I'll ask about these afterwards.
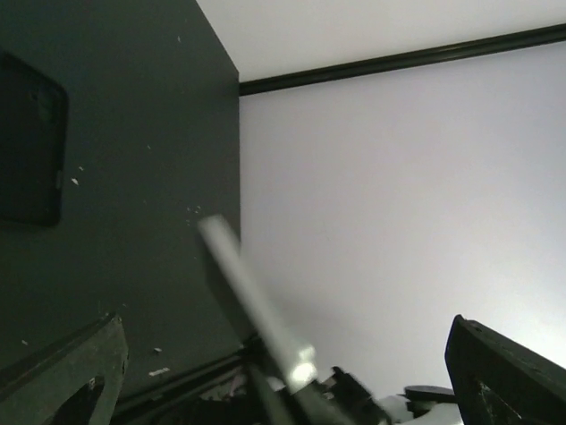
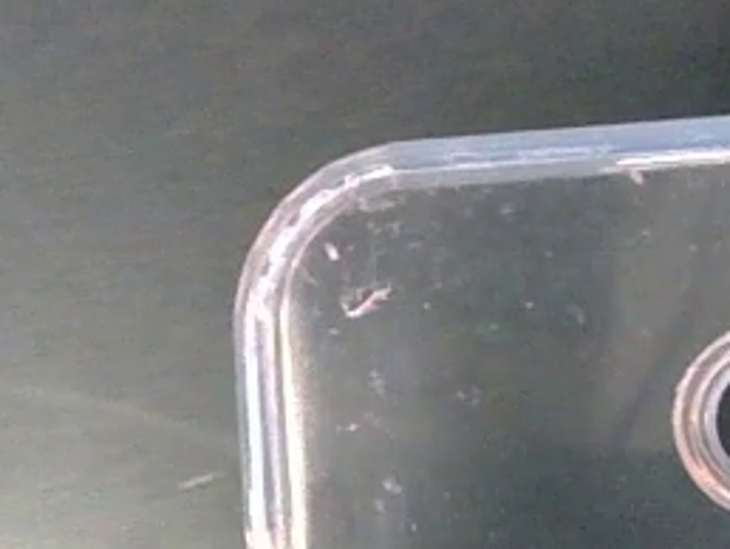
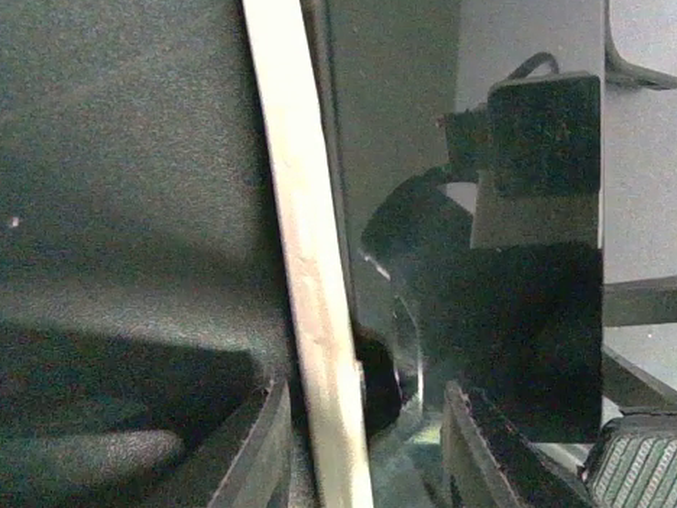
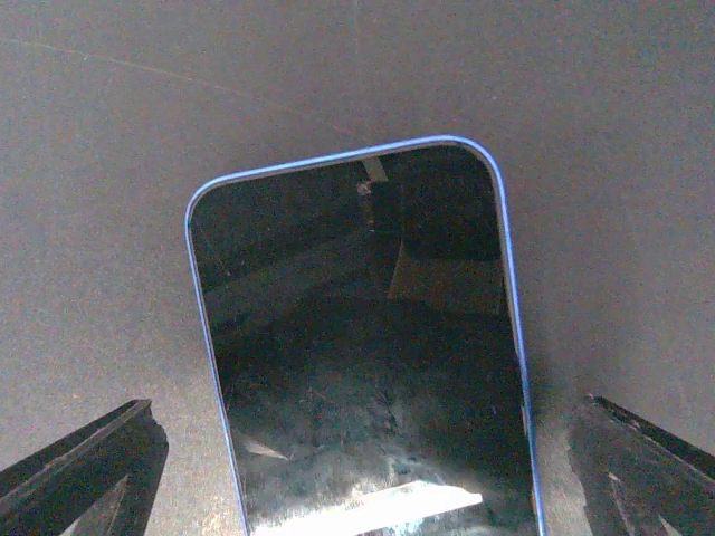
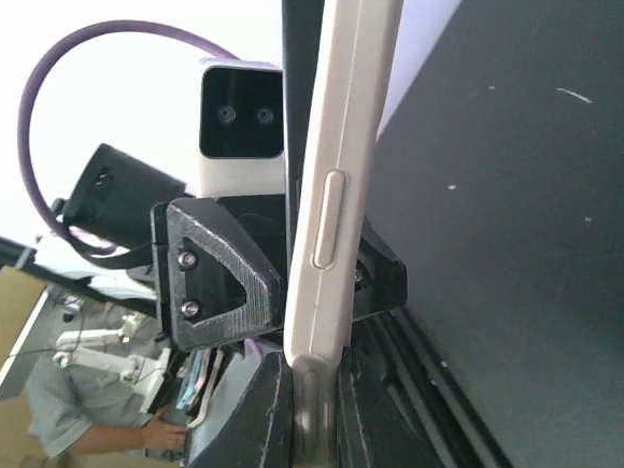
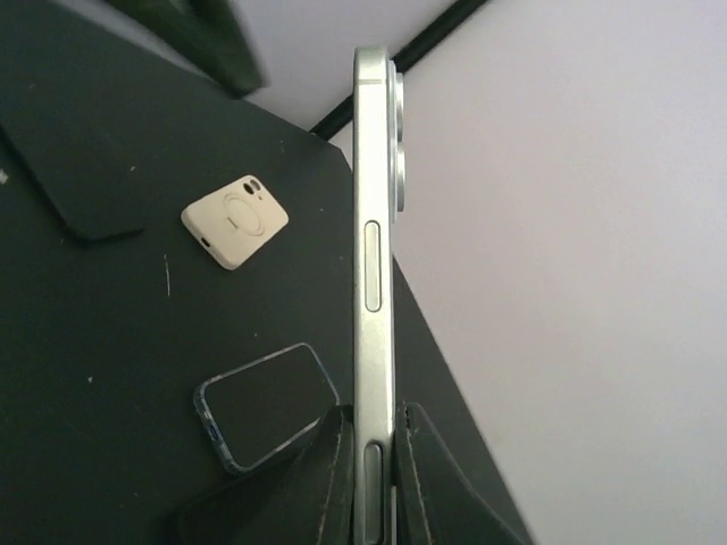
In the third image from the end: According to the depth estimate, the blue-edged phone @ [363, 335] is 9.6 cm from the camera.
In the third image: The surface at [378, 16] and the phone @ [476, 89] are 2.4 cm apart.
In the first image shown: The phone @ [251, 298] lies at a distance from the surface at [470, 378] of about 6.7 cm.
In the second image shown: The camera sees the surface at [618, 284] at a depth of 11.5 cm.
